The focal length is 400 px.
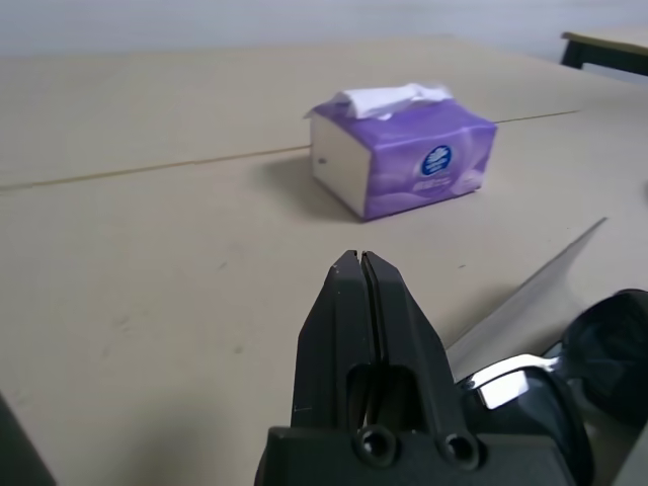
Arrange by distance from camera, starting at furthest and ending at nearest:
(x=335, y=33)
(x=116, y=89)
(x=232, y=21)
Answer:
1. (x=335, y=33)
2. (x=232, y=21)
3. (x=116, y=89)

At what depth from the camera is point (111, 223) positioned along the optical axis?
293 millimetres

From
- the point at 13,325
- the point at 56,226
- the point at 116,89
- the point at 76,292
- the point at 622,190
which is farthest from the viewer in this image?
the point at 116,89

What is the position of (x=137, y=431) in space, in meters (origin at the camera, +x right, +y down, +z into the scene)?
(-0.080, 0.080, 0.170)

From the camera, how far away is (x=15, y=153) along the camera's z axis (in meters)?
0.38

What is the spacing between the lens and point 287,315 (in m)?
0.23

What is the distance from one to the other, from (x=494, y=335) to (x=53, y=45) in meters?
0.93

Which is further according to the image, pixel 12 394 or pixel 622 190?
pixel 622 190

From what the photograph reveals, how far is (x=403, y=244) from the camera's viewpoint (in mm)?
285

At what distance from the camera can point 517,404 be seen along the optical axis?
15.6cm

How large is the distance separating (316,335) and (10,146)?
0.45m

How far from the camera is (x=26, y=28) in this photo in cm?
73.6

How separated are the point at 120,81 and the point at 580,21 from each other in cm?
143.9

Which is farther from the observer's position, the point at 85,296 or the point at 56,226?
the point at 56,226

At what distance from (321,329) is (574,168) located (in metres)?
0.41

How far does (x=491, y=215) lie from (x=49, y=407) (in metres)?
0.31

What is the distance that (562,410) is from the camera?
0.16 m

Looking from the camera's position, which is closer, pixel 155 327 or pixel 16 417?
pixel 16 417

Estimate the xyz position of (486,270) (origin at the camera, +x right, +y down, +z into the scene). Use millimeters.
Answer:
(108, 17, 264)

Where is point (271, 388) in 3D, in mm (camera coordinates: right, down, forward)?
(-25, 68, 189)

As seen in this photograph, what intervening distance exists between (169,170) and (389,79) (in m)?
0.44

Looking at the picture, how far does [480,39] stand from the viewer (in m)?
1.21

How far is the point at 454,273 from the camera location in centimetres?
26.1
